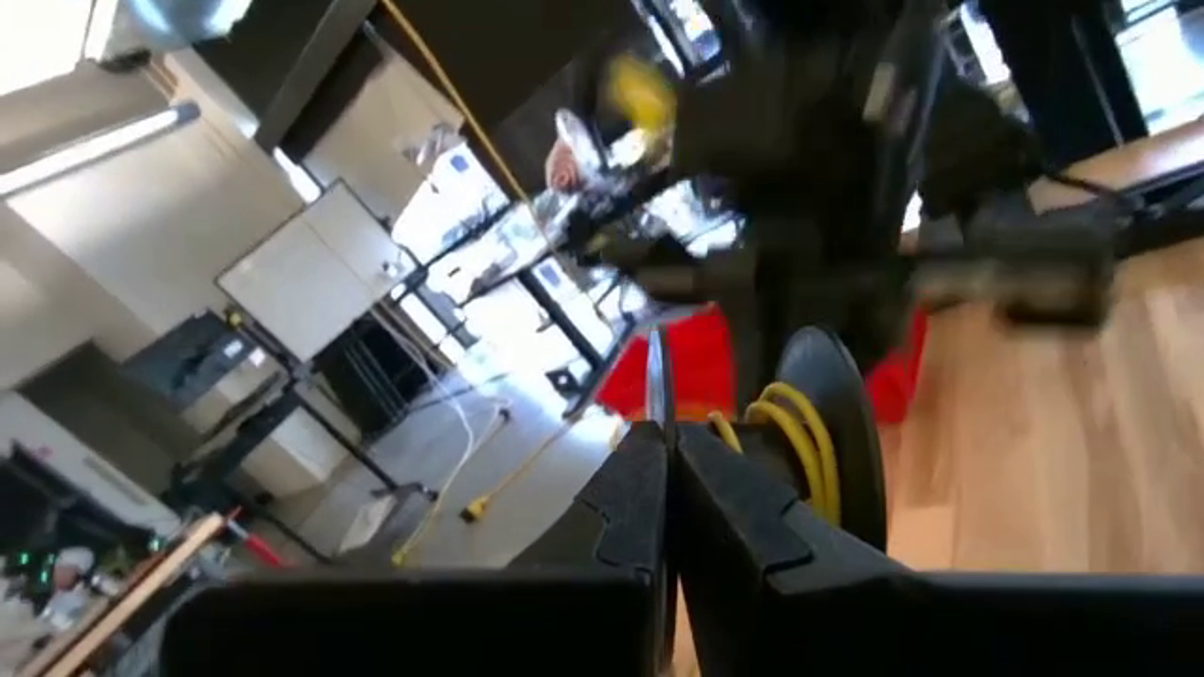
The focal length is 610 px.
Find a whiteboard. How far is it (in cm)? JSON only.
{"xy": [320, 271], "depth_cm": 394.2}
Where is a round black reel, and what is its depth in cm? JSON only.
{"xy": [817, 367], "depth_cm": 15.1}
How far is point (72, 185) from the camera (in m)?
3.71
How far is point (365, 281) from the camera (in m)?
4.07
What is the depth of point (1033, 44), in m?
0.78
